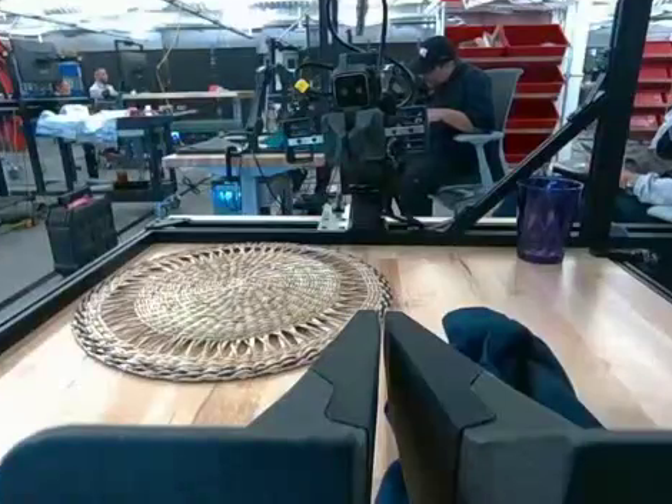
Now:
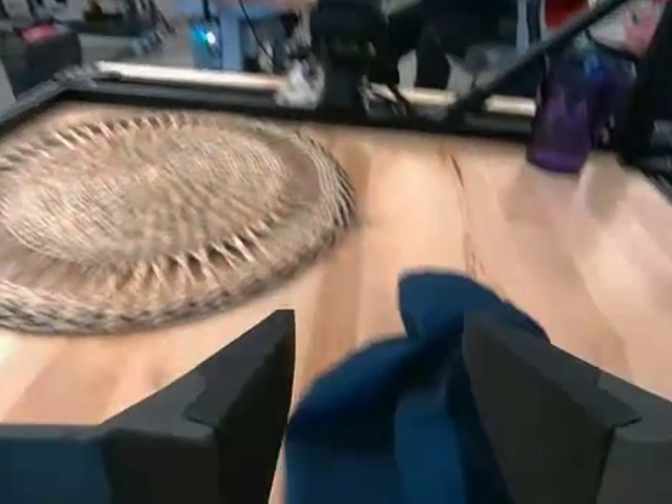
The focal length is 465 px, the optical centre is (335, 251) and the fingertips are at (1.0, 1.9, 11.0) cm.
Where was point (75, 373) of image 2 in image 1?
[224, 402]
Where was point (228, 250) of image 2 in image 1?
[309, 326]
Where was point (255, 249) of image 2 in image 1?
[329, 324]
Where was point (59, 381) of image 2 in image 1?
[216, 407]
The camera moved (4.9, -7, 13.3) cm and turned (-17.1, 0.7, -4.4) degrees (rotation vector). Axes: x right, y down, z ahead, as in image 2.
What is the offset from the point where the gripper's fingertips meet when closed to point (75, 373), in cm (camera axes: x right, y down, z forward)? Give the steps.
Same point in image 1: (224, 402)
Lens distortion: small
Corrected for the turn = (224, 402) rotated by (17.1, -0.7, 4.4) degrees = (218, 250)
Disparity in x = 218 - 75 = 143 px
Pixels from centre = 218 - 335 = -117 px
Depth = (focal length × move right - pixels from centre × move ahead) / disparity = (465 × 4.9 - (-117) × 13.3) / 143 = (2278.5 - (-1556.1)) / 143 = 3834.6 / 143 = 26.8 cm
Right of the camera ≈ -15.2 cm
Down from the camera ≈ 7.1 cm
Offset = (right, down, depth) - fingertips = (-15.2, 7.1, 26.8) - (1.0, 1.9, 11.0) = (-16.2, 5.2, 15.8) cm
Would closing now pinch that exact spot? no
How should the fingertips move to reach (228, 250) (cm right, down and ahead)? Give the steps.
Same point in image 1: (309, 326)
Lens distortion: small
Corrected for the turn = (309, 326) rotated by (17.1, -0.7, 4.4) degrees = (303, 184)
Disparity in x = 303 - 228 = 75 px
Pixels from centre = 303 - 335 = -32 px
Depth = (focal length × move right - pixels from centre × move ahead) / disparity = (465 × 4.9 - (-32) × 13.3) / 75 = (2278.5 - (-425.6)) / 75 = 2704.1 / 75 = 36.1 cm
Right of the camera = (x - centre x) × depth / focal length = (228 - 335) × 36.1 / 465 = -8.3 cm
Down from the camera = (y - centre y) × depth / focal length = (250 - 251) × 36.1 / 465 = -0.1 cm
Offset = (right, down, depth) - fingertips = (-8.3, -0.1, 36.1) - (1.0, 1.9, 11.0) = (-9.3, -2.0, 25.1) cm
Would closing now pinch that exact spot? no
